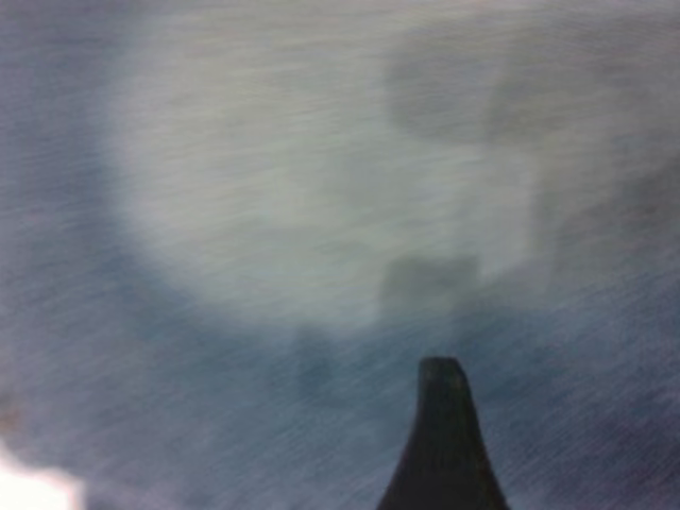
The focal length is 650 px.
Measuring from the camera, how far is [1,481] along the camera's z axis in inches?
9.38
